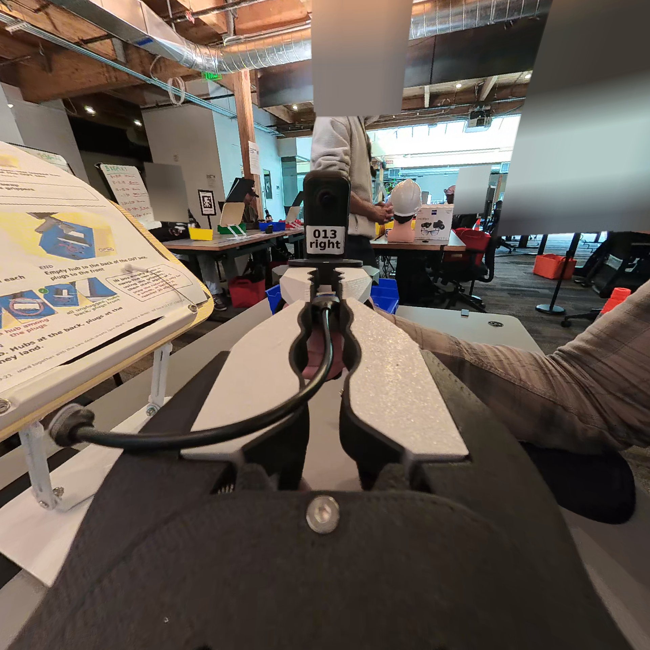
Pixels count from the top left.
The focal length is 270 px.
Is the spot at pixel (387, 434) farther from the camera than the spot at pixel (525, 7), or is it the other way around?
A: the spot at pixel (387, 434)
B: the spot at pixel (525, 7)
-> B
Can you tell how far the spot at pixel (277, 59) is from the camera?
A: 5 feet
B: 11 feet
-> B
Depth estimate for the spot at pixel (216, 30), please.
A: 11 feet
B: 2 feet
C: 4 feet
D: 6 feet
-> A
